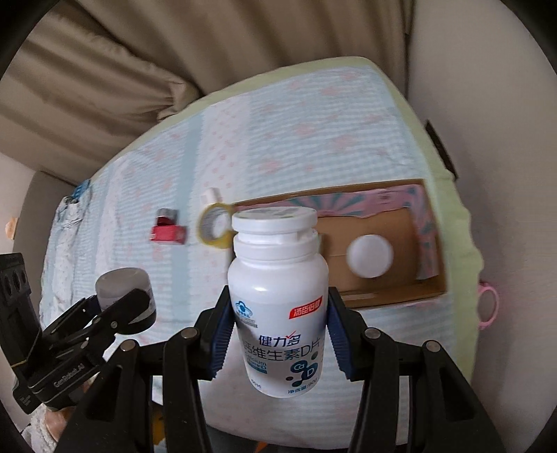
Q1. What is the true 3D distance from point (413, 247) to point (340, 384) (cm)? Roughly is fine.
A1. About 27cm

Q2. What's the distance to point (449, 313) from the camera position (cm)? Roughly is fine.
A2. About 26cm

Q3. Next, the distance between point (243, 385) and point (302, 83). Report lengths in cm. Roughly is fine.
A3. About 77cm

Q4. What depth would a depth sensor at the camera report for point (302, 83) (cm)? Roughly is fine.
A4. About 49cm

